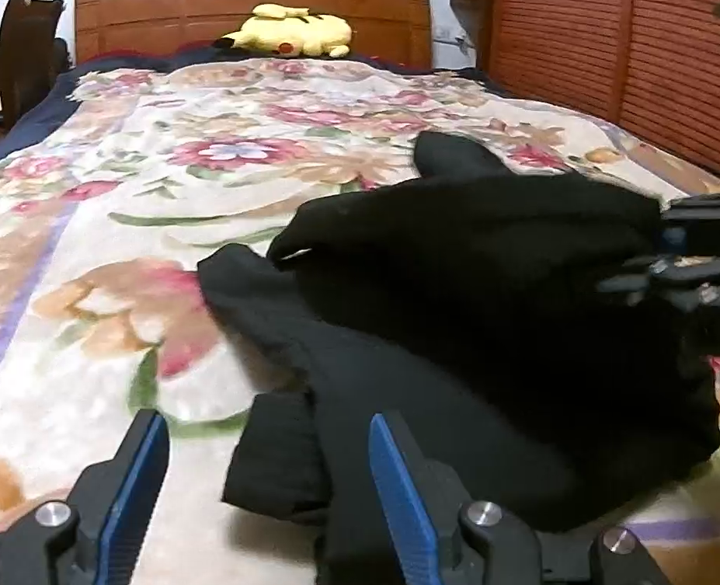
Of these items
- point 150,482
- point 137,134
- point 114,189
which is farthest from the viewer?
point 137,134

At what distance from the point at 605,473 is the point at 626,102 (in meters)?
1.291

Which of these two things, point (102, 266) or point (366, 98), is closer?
point (102, 266)

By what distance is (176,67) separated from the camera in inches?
54.62

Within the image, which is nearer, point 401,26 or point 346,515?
point 346,515

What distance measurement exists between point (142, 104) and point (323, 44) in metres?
0.794

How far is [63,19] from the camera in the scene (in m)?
1.390

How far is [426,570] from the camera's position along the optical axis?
7.0cm

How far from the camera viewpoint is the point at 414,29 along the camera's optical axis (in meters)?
1.859

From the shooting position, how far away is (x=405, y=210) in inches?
7.64

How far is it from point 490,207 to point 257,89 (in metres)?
1.280

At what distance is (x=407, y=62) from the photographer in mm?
1896

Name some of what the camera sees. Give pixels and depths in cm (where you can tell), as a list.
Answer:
- floral bedspread [137,218]: 44.9 cm
- large black garment [471,327]
- yellow plush toy [289,32]: 150.6 cm

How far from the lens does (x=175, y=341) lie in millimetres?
295

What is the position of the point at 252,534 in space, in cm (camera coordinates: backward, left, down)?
(-17.7, 4.1, 10.1)

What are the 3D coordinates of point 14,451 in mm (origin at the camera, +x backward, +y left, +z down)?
(-191, 176, 85)

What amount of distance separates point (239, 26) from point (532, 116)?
119.2 centimetres

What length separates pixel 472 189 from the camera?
17.1 centimetres
